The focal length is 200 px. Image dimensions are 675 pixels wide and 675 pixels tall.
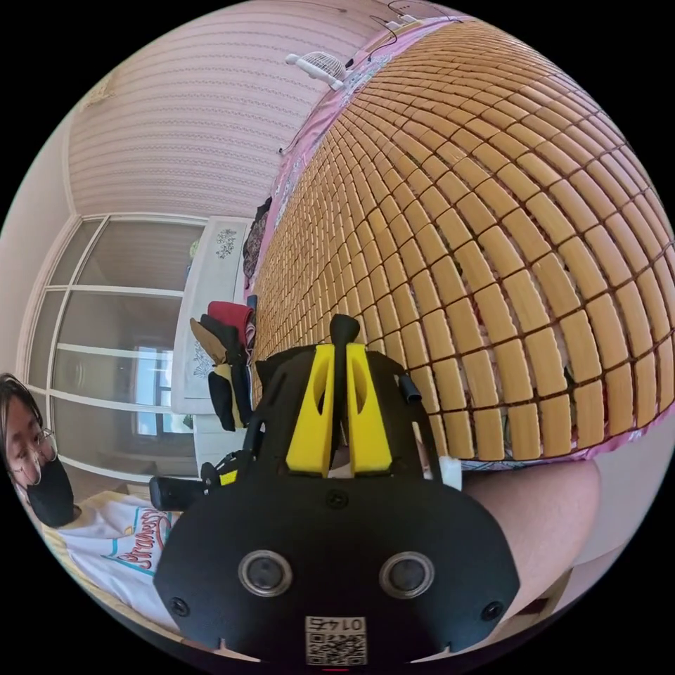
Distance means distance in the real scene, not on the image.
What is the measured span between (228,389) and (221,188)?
1.989 m

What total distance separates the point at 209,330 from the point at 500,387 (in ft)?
3.893

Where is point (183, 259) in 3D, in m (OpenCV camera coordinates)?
(-1.733, -0.939, 1.681)

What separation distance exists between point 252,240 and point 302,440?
162.2 centimetres

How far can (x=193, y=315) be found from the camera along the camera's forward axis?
1.382 metres

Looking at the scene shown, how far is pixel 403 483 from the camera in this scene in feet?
0.154

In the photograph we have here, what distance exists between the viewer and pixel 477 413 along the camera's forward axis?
0.123 meters

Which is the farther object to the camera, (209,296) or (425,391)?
(209,296)

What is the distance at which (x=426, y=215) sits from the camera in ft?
0.543

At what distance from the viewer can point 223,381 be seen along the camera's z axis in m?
0.935

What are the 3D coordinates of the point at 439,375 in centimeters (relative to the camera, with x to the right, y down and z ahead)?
(8.5, 2.7, 15.5)

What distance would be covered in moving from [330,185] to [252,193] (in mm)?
1932

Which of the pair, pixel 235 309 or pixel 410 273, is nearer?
pixel 410 273

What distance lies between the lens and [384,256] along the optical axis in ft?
0.719

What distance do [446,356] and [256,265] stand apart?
149.6 cm

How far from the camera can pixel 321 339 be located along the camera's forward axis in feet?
1.143

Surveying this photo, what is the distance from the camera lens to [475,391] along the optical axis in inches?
4.97

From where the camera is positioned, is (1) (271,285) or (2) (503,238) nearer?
(2) (503,238)

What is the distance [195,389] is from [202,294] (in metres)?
0.806

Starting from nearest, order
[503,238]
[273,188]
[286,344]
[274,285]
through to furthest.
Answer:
[503,238] < [286,344] < [274,285] < [273,188]

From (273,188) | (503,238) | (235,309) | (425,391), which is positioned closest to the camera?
(503,238)

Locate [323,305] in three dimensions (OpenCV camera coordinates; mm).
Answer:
(-28, -68, 350)

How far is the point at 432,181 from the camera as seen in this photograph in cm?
15.4
